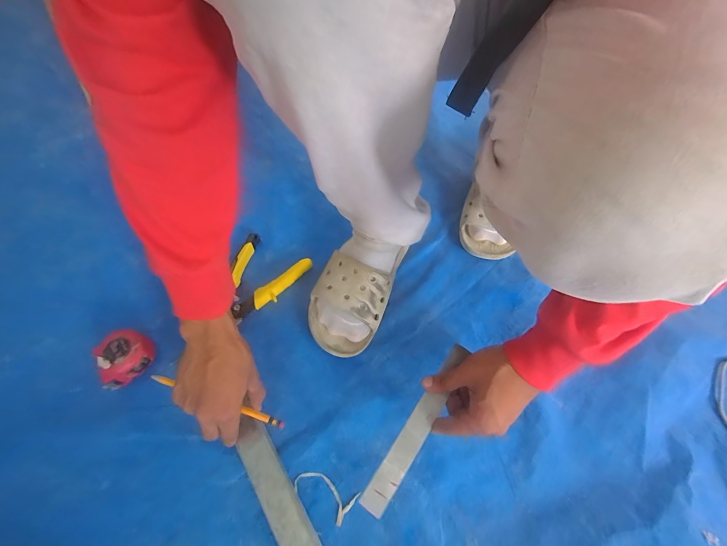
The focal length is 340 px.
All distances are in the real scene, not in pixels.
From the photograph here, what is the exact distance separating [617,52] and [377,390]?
1.319ft

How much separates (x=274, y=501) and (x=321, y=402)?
118 millimetres

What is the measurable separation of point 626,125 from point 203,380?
393 mm

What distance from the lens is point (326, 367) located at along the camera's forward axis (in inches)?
18.58

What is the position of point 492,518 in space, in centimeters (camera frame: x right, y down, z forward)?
(14.3, 27.2, 37.8)

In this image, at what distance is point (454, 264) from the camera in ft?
1.870

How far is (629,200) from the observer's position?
0.140 m

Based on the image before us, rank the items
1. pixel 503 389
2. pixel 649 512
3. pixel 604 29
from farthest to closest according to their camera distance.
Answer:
pixel 649 512 → pixel 503 389 → pixel 604 29

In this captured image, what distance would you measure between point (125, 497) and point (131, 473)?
0.95 inches

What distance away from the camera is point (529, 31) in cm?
23.8

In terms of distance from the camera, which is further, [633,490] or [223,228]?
[633,490]

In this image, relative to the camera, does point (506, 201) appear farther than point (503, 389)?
No

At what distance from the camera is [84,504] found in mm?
397

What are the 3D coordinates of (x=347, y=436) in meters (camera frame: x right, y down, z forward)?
(-0.020, 0.204, 0.427)

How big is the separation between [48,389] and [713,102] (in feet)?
2.299

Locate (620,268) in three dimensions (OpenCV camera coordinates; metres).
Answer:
(0.122, -0.002, 0.162)

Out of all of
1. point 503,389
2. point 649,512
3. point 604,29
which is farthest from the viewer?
point 649,512

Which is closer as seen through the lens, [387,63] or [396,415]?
[387,63]

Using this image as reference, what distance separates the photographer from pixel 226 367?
371 millimetres

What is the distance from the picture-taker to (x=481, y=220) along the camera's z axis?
571 mm

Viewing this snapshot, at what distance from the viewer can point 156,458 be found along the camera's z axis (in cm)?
41.7

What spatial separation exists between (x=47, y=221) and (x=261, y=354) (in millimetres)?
499

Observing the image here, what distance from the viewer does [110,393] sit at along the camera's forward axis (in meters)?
0.463
